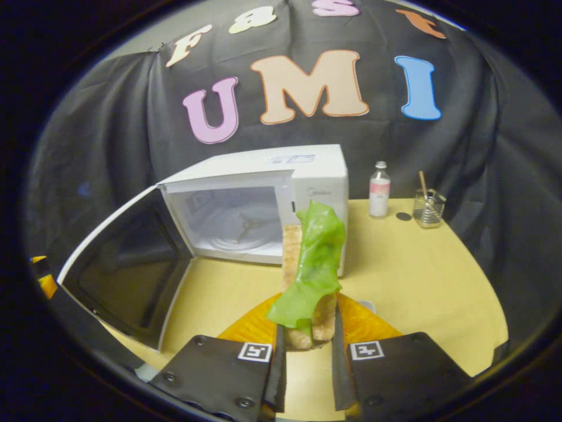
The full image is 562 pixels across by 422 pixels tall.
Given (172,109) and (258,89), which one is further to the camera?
(172,109)

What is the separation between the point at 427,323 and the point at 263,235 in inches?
17.64

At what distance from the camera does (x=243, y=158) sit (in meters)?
0.483

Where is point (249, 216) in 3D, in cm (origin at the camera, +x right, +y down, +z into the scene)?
(-9.9, 1.9, 57.2)

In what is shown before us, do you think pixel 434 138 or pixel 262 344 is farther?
pixel 434 138

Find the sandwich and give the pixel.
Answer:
(311,276)

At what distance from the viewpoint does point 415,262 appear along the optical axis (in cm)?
35.9

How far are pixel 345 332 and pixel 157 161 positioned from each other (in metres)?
1.126

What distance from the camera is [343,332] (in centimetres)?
7.7

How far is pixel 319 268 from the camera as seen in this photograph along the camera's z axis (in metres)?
0.109

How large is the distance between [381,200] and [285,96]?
53.3 cm

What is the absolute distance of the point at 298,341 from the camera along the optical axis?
0.085 meters

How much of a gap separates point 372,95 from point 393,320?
74.5 centimetres

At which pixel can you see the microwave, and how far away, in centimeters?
(246, 204), 62.0 centimeters

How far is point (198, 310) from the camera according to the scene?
338 millimetres

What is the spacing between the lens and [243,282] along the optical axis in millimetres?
408

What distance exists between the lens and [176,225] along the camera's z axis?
1.372 ft

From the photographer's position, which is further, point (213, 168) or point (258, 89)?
point (258, 89)

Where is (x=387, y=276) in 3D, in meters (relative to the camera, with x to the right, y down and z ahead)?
(0.234, 0.169, 0.348)
